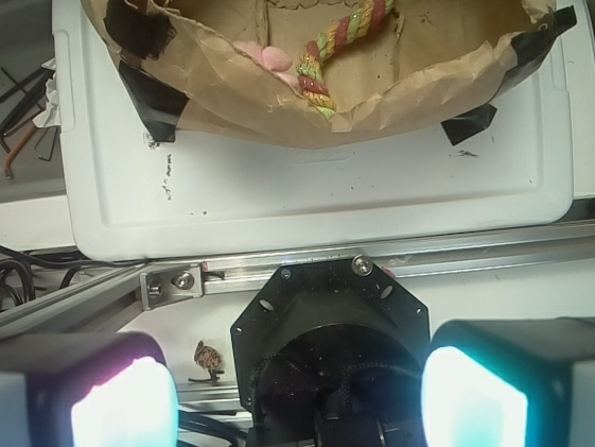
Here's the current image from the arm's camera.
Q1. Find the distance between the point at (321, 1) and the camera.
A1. 10.0in

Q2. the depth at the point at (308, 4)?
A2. 10.0in

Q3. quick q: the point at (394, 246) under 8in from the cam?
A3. nope

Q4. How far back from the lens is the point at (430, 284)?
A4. 11.6in

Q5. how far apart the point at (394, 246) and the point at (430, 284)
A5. 1.9in

